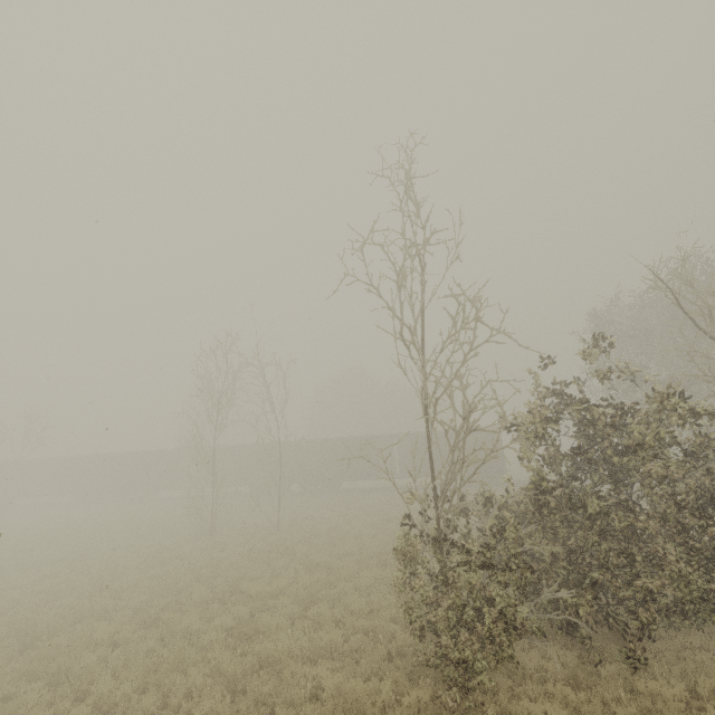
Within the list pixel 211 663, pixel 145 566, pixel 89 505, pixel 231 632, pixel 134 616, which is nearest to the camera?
pixel 211 663

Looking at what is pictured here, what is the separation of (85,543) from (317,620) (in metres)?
18.5

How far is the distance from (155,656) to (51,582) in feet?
25.1

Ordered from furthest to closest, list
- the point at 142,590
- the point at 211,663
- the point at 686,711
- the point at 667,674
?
the point at 142,590 > the point at 211,663 > the point at 667,674 > the point at 686,711

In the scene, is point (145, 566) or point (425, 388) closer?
point (425, 388)

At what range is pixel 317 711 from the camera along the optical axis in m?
6.25

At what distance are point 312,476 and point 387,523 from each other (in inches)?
532

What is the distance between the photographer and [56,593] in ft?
44.6

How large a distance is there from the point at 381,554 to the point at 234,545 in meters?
8.20

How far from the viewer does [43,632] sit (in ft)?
33.7

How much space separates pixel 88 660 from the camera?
8.79 metres

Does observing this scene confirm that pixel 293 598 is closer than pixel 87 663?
No

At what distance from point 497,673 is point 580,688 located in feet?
5.08

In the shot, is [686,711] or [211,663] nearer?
[686,711]

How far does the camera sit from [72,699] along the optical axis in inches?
301

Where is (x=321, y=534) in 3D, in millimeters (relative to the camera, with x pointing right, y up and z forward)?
(-2020, -9852, 19891)

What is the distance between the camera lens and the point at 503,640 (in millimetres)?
6430

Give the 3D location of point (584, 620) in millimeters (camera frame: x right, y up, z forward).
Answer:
(5083, -5882, 7992)

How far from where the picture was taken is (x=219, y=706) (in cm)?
679

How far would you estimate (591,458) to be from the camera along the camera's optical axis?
24.6ft
